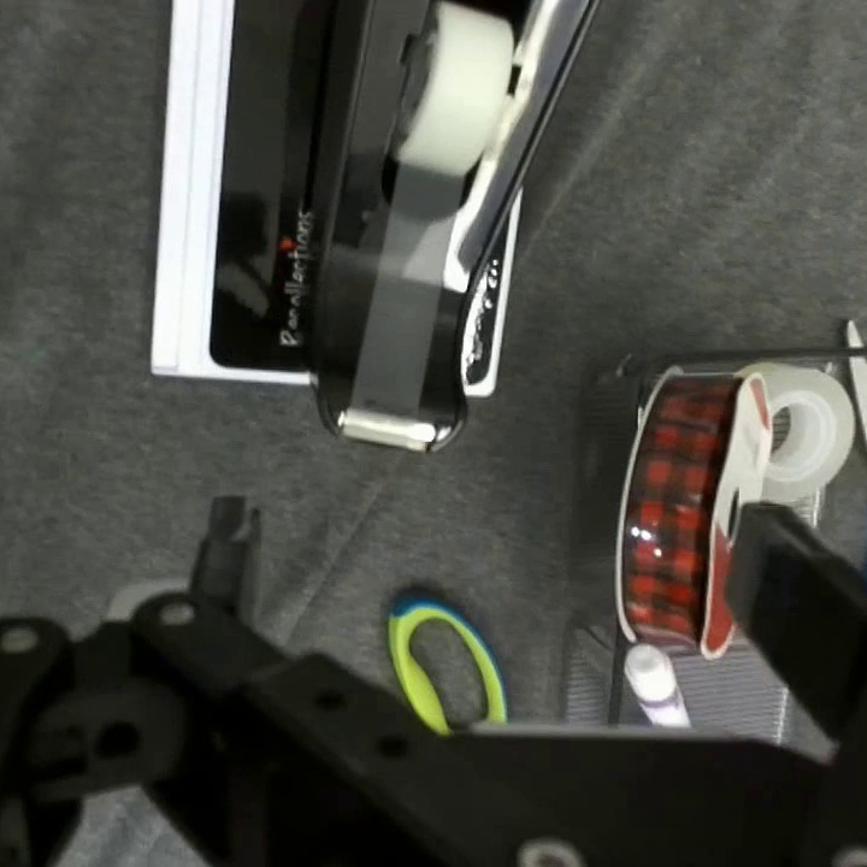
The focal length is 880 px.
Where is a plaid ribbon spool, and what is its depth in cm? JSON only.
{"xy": [683, 447], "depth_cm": 28.8}
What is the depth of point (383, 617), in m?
0.36
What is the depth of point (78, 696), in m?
0.11
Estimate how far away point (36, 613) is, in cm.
32.6
